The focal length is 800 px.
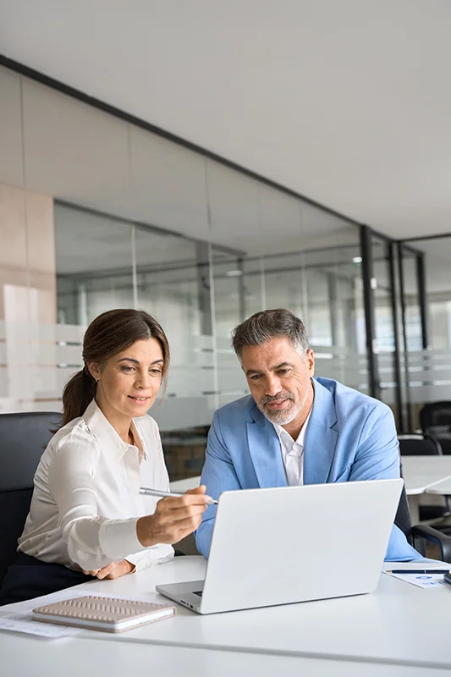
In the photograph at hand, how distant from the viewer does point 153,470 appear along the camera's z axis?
2.30 m

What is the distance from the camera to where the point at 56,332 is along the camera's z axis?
4.47m

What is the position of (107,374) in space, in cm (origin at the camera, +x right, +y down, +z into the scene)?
(-32, 10, 219)

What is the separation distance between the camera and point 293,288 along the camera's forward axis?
7.55 m

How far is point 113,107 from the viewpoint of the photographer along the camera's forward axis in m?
5.09

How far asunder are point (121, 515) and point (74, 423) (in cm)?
27

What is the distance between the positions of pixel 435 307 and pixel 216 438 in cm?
772

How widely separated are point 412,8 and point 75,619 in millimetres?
3398

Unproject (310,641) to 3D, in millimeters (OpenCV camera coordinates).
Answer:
(143, 511, 1352)

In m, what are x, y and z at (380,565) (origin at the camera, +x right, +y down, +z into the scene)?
(0.32, 0.46, 1.63)

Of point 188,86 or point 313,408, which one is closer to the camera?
point 313,408

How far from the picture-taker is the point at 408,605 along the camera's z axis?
1559 millimetres

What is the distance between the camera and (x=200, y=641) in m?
1.36

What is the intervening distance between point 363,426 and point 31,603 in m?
1.01

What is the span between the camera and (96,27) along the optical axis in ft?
12.9

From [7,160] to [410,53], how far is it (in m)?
2.27

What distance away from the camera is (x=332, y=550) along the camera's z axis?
1563 mm

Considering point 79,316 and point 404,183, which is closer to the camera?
point 79,316

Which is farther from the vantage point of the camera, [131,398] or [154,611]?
[131,398]

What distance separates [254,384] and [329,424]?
0.24m

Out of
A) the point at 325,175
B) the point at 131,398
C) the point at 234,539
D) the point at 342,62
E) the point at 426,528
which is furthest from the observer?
the point at 325,175

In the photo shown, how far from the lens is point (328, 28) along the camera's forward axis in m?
4.01

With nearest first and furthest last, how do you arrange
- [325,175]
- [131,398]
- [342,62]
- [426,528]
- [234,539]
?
1. [234,539]
2. [131,398]
3. [426,528]
4. [342,62]
5. [325,175]
